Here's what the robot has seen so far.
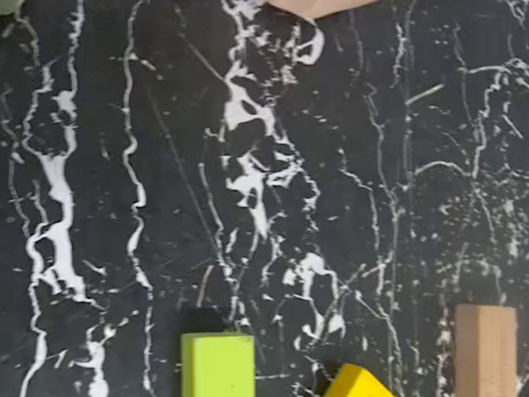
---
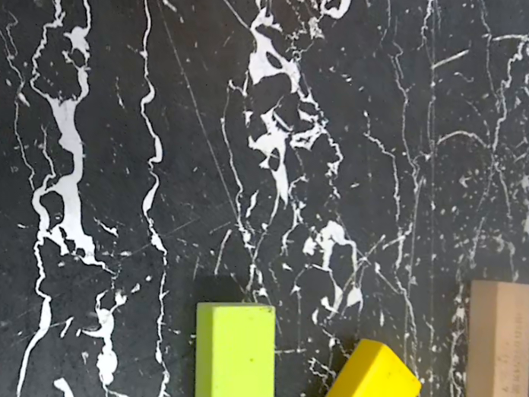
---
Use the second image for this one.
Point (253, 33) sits 25.0 cm from the camera.
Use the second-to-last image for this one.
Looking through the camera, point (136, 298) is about 22.8 cm away.
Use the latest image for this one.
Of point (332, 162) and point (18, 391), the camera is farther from point (332, 162).
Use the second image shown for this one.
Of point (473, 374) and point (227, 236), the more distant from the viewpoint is point (473, 374).
